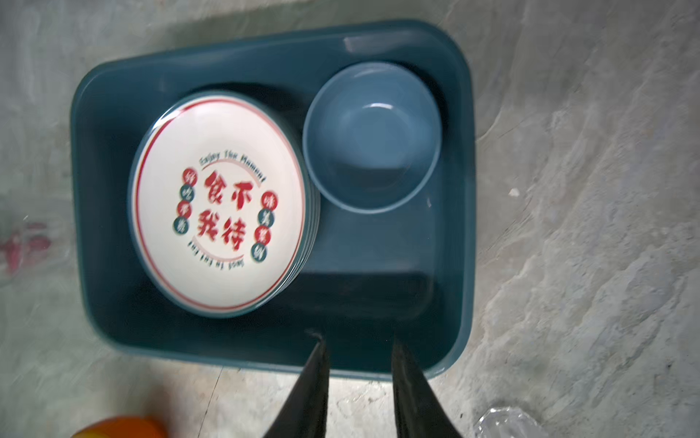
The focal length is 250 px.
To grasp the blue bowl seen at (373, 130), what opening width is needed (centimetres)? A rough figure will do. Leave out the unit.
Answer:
11
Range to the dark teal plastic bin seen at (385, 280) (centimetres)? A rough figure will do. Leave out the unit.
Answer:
25
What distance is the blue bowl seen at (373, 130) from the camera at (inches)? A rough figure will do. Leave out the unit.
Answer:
9
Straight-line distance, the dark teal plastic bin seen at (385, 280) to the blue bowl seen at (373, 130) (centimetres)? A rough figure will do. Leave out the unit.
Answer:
14
